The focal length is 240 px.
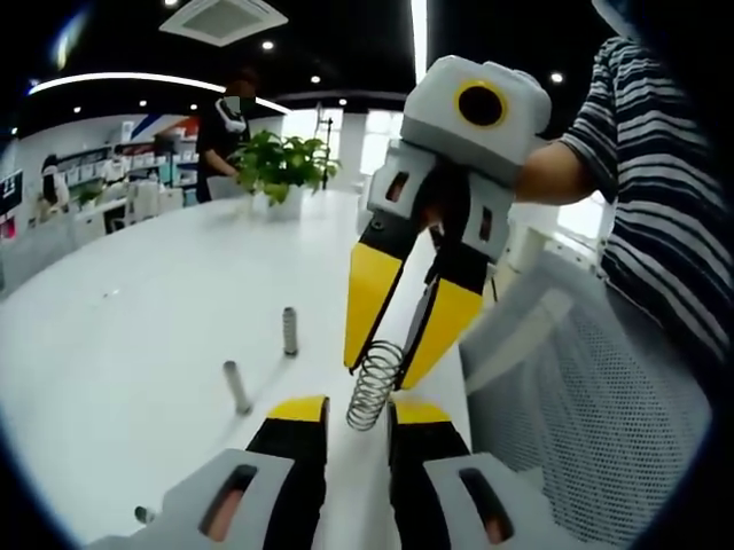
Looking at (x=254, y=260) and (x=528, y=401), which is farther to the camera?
(x=254, y=260)

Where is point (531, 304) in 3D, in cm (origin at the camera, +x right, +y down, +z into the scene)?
(19.4, 2.3, 23.3)

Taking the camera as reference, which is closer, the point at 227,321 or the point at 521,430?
the point at 521,430

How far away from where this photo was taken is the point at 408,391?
224mm

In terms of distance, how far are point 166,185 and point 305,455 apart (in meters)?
4.220

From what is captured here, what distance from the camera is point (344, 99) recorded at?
3807mm

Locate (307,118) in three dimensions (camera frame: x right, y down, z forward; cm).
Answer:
(-118.7, -351.9, 420.6)

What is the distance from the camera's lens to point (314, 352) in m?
0.260

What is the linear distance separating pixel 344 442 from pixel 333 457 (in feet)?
0.057

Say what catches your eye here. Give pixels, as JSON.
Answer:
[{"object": "spring", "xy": [375, 384]}]

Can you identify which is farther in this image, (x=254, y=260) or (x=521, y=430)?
(x=254, y=260)

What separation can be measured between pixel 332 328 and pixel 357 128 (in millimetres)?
5036

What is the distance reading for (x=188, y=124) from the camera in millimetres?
3102

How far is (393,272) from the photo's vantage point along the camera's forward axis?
0.094 m

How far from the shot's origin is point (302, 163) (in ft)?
2.342

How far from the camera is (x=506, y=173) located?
116 mm

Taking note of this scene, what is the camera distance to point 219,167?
3.751ft

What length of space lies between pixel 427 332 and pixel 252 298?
31.6 centimetres
